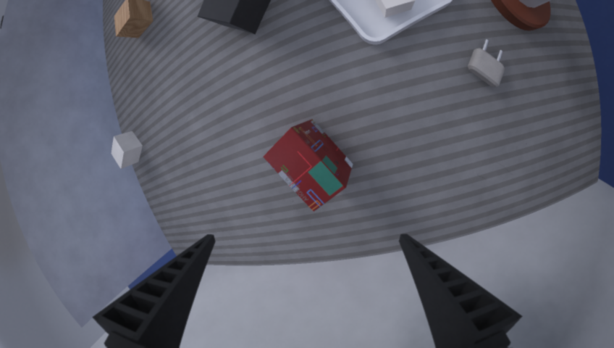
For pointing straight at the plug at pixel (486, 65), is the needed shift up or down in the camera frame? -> up
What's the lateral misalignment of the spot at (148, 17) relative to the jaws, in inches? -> 9.9 to the left
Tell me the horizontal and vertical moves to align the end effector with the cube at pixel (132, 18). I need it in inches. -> 10.2 to the left, 8.1 up
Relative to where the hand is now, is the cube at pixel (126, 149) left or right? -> left
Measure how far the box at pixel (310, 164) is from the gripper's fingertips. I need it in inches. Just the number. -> 3.4
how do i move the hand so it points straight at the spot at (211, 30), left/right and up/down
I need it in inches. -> 4.7 to the left, 5.9 up
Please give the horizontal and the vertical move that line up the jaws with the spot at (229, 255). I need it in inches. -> 5.1 to the left, 7.5 down
